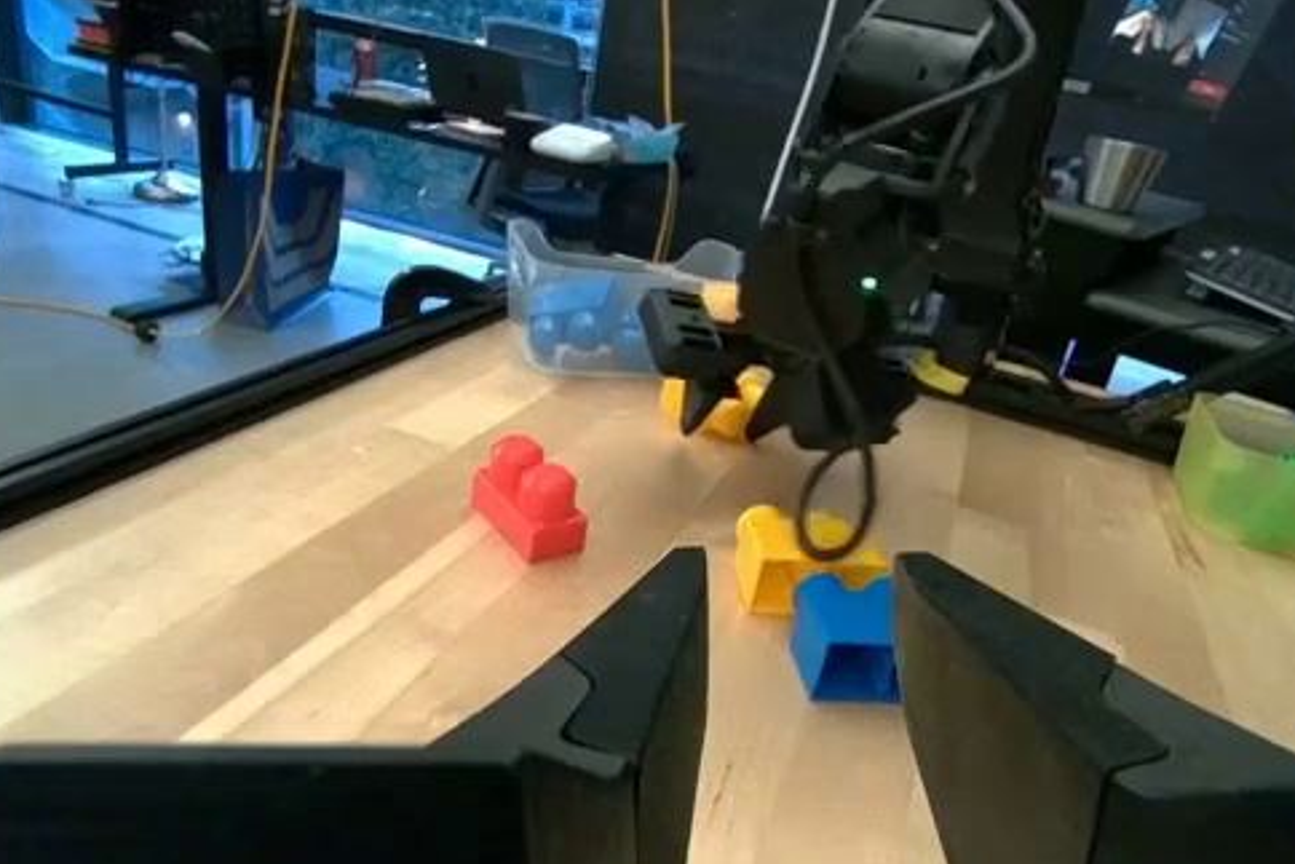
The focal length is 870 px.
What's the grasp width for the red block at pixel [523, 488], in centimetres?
4.6 centimeters.
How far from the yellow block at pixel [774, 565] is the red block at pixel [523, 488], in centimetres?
12.6 centimeters.
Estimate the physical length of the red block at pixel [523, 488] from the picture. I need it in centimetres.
6.5 centimeters.
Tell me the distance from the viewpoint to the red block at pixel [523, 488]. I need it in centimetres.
41.7 centimeters.
